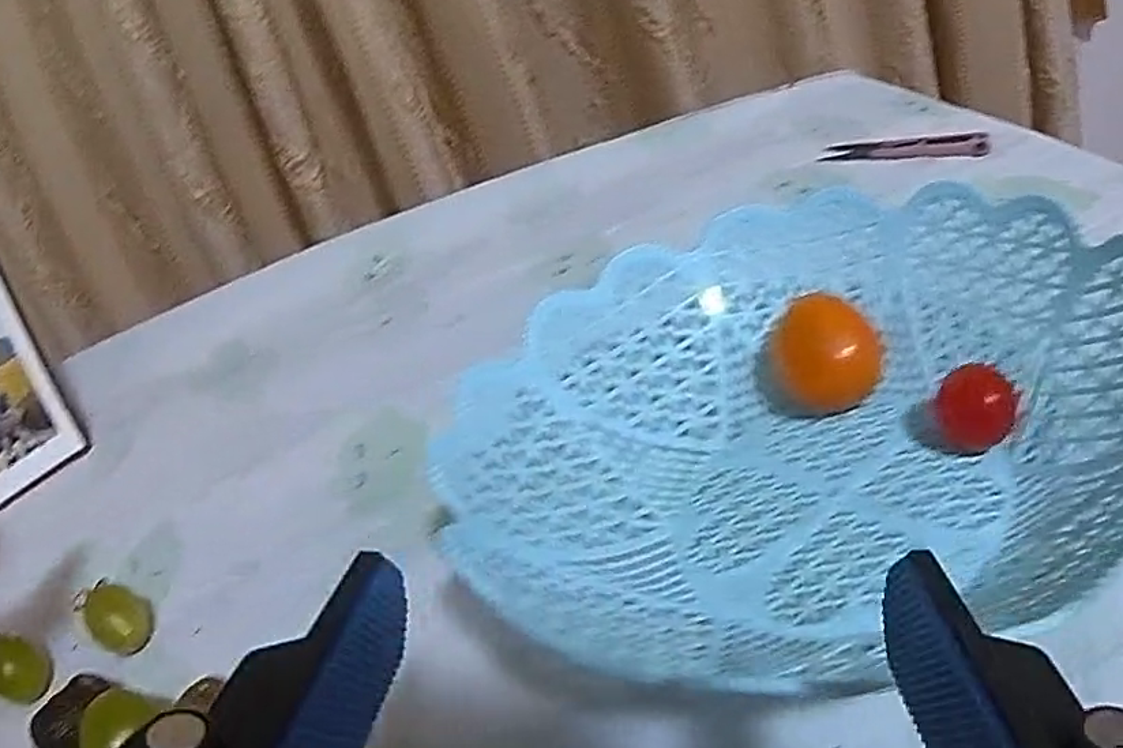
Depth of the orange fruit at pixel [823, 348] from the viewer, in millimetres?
265 millimetres
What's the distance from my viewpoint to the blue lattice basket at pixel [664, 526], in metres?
0.253 metres
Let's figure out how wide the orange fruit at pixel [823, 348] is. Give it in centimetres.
3.8 centimetres
